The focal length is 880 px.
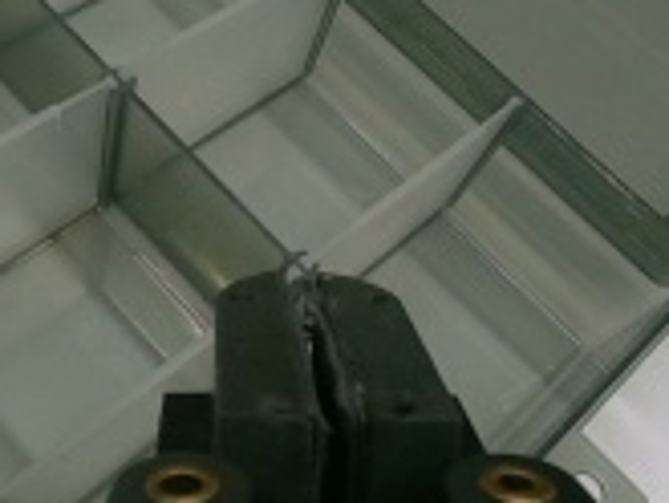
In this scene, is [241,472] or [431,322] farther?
[431,322]

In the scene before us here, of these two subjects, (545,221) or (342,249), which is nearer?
(342,249)

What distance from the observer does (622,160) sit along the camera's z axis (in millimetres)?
237

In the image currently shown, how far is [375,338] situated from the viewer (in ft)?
0.293

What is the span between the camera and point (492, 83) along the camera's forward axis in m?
0.186

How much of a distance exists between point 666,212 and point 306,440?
178 millimetres

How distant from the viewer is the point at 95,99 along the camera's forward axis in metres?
0.154

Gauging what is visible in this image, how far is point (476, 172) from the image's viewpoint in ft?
0.651

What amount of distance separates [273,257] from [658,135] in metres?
0.136

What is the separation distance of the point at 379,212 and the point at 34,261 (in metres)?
0.073

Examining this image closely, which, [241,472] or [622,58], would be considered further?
[622,58]

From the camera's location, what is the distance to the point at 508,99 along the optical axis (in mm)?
185

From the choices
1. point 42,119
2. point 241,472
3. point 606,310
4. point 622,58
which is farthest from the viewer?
point 622,58

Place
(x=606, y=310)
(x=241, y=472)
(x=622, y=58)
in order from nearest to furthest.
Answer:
(x=241, y=472) < (x=606, y=310) < (x=622, y=58)

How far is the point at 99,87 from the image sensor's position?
0.154 meters

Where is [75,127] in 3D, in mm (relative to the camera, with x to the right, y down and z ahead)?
(-47, -22, 157)

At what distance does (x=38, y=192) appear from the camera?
164 millimetres

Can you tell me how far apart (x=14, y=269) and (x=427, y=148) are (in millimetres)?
104

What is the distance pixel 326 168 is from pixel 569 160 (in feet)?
0.186

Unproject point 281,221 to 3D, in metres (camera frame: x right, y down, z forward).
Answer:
(-0.012, -0.007, 0.201)

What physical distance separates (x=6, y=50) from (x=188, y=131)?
0.141ft

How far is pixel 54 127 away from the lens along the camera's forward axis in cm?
15.1

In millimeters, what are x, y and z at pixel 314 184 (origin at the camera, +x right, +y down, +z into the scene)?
(-5, -15, 208)
